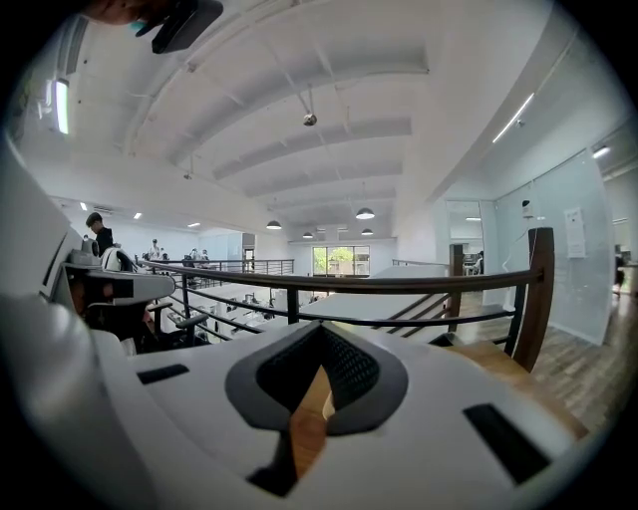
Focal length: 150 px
For the surface at (292, 277) versus the surface at (297, 225), the deeper object is the surface at (297, 225).
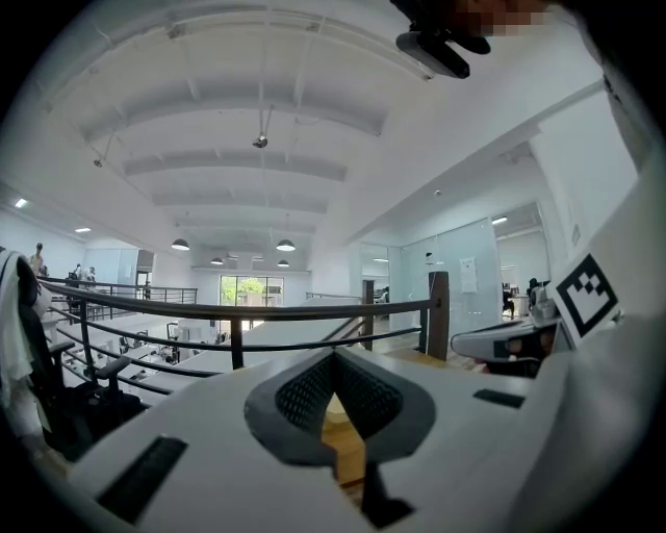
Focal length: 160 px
For the surface at (298, 148) versus the surface at (426, 158), the deeper object is the surface at (298, 148).
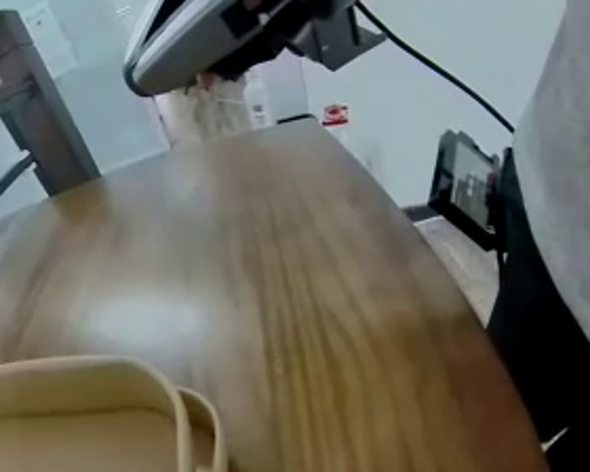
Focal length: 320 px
For the surface at (76, 81) versus the surface at (119, 201), the deeper object is the surface at (76, 81).
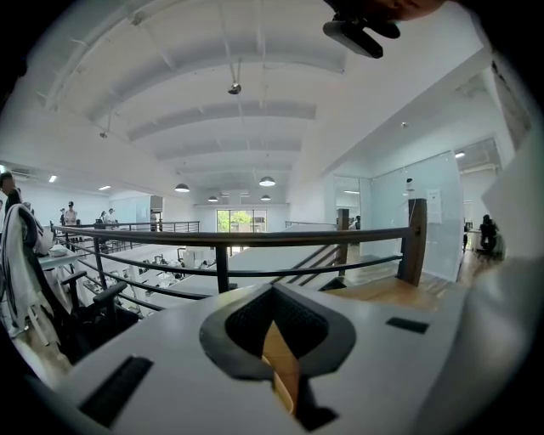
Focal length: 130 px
For the surface at (314, 147) versus the surface at (253, 207), the deeper object is the surface at (253, 207).
